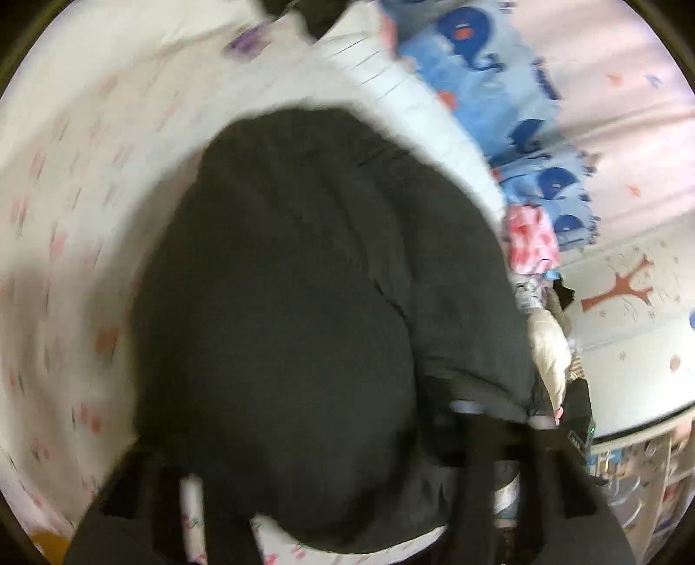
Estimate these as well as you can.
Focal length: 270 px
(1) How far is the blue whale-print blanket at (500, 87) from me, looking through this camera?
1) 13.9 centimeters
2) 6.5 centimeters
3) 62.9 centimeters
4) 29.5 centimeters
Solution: 3
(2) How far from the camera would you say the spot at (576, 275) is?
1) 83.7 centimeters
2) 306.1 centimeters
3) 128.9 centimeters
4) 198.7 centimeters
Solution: 3
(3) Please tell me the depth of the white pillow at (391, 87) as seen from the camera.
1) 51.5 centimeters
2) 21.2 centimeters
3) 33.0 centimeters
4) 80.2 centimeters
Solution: 1
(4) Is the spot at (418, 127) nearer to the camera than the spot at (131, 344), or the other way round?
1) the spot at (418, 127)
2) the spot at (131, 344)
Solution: 2
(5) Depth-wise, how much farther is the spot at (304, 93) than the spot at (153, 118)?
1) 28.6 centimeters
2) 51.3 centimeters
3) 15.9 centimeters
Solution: 3
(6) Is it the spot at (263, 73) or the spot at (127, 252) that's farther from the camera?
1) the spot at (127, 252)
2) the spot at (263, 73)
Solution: 2
